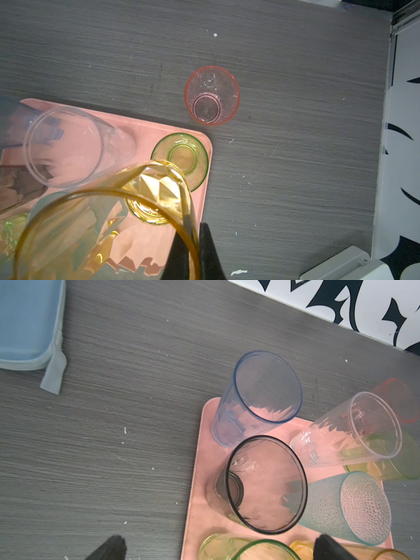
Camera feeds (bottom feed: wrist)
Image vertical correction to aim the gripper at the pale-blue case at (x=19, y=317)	up
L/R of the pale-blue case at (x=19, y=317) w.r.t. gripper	left
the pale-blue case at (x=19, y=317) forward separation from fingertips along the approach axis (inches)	9.2
